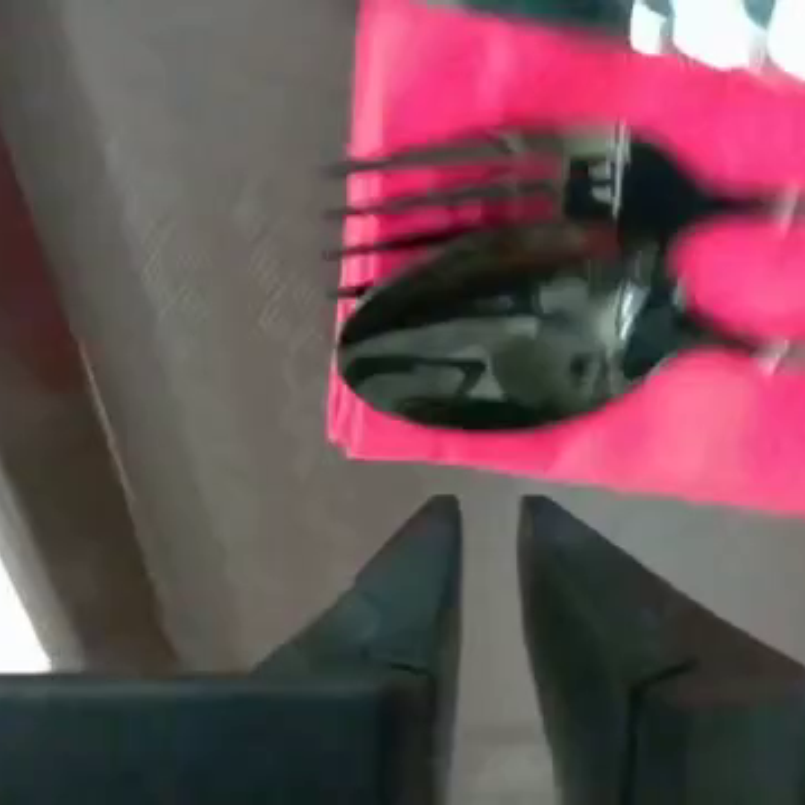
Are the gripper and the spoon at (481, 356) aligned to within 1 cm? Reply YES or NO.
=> NO.
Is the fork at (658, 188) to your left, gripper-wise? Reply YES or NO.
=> NO.
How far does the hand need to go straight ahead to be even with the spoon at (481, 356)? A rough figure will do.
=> Approx. 0.02 m.
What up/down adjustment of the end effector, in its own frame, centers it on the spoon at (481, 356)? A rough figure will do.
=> 0.02 m up.
